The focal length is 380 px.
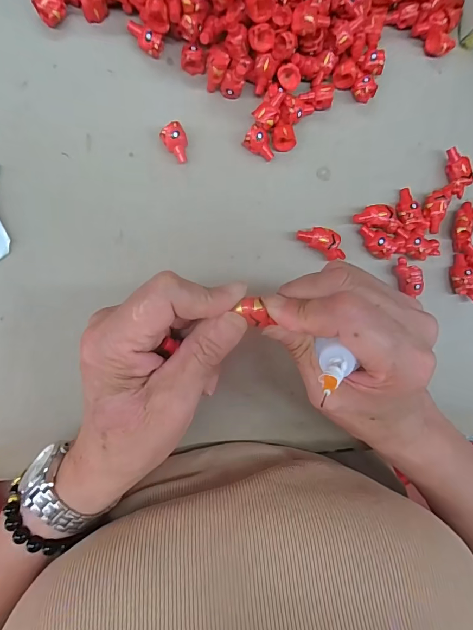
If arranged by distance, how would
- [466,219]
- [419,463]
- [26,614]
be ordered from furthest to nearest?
[466,219] > [419,463] > [26,614]

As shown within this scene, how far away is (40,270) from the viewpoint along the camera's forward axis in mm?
260

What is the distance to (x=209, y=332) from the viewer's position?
0.188 m

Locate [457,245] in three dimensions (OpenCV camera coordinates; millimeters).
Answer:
(175, -55, 300)

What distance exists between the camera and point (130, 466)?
0.615ft

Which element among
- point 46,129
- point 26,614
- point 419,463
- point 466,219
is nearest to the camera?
point 26,614

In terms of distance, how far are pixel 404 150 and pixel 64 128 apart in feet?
0.833

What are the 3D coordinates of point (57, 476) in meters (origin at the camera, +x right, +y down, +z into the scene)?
(-0.095, 0.086, 0.201)

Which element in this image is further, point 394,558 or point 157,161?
point 157,161

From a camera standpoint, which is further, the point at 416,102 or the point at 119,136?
the point at 416,102

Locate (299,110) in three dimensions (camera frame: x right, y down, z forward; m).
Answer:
(0.046, -0.147, 0.275)

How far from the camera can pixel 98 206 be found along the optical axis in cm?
26.9

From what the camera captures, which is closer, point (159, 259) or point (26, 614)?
point (26, 614)

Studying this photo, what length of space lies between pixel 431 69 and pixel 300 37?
120 mm

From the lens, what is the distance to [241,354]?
27.8 centimetres

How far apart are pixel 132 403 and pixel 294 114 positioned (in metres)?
0.230

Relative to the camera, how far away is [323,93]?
0.280 m

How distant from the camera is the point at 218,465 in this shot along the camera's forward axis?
0.842 ft

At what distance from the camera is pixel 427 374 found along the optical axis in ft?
0.560

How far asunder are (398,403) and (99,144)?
25.4 cm

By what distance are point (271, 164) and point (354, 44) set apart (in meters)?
0.102

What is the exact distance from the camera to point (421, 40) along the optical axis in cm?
30.3

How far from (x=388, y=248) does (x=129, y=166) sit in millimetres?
198
